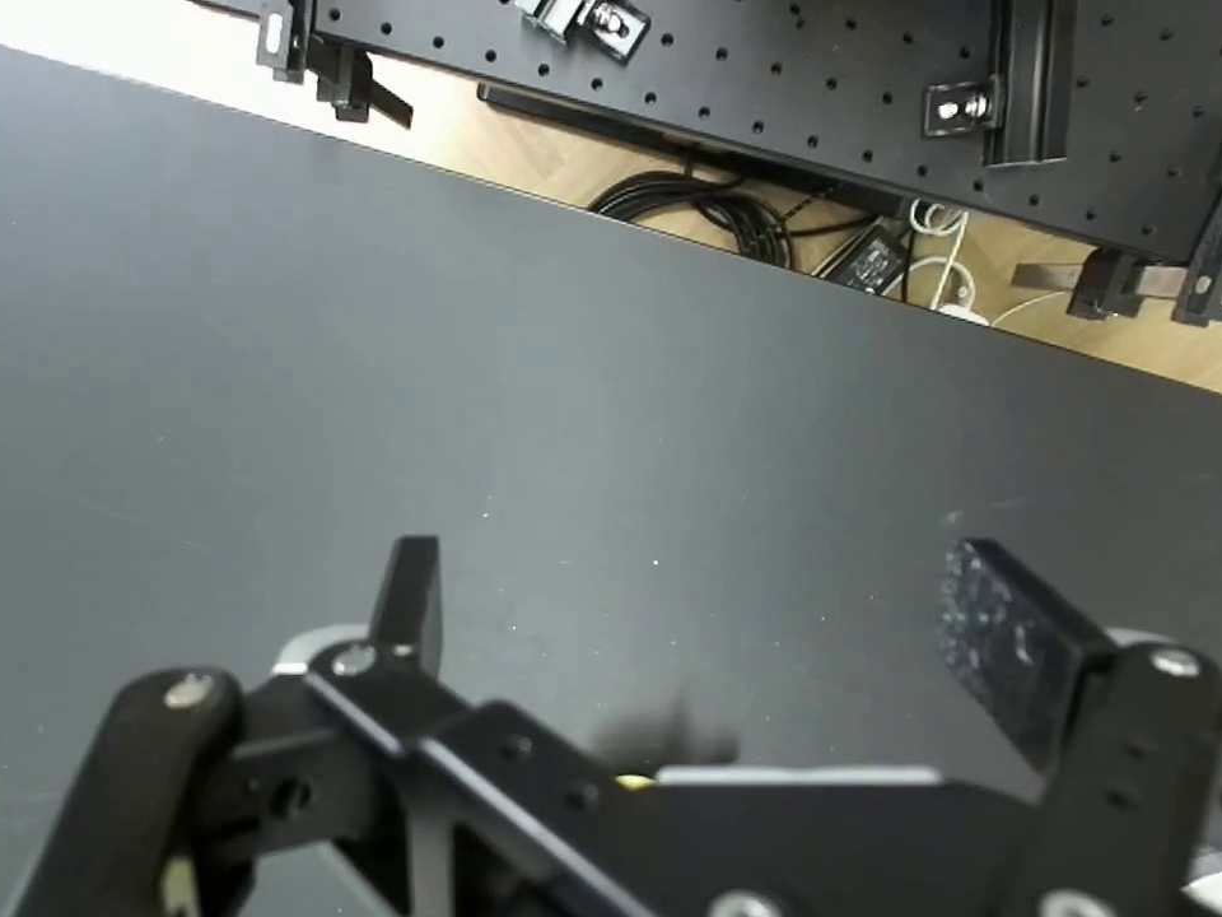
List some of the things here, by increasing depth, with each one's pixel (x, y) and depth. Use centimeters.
1. black clamp: [288, 45], 53.4 cm
2. black clamp: [1106, 284], 56.5 cm

